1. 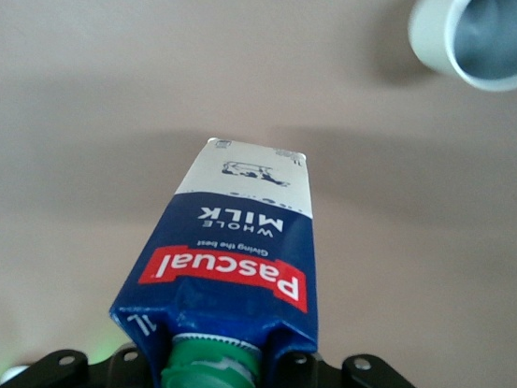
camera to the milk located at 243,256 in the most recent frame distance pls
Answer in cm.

~11.8 cm.

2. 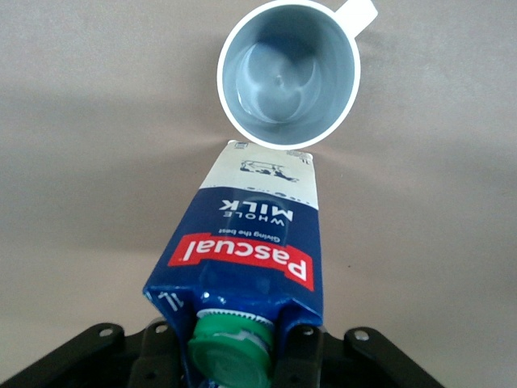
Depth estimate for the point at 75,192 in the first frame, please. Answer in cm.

~43.3 cm.

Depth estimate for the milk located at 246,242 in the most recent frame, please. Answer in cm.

~11.9 cm.

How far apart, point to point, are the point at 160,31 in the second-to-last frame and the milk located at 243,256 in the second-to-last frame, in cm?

~30.8 cm.

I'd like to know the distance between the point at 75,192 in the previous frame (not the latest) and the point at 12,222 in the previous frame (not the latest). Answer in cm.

~10.9 cm.

